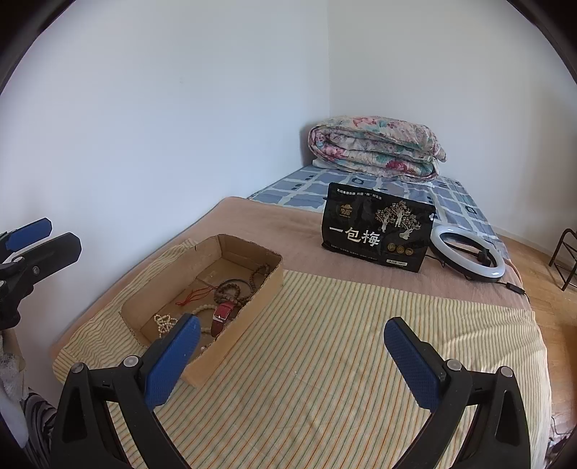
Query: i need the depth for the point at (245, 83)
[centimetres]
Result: 62.9
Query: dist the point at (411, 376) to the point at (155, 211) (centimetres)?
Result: 61.1
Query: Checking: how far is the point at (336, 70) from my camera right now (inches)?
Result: 46.8
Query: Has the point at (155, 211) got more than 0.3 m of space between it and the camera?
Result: Yes
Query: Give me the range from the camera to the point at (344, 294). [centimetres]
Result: 38.7
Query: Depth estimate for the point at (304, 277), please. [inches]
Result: 16.9
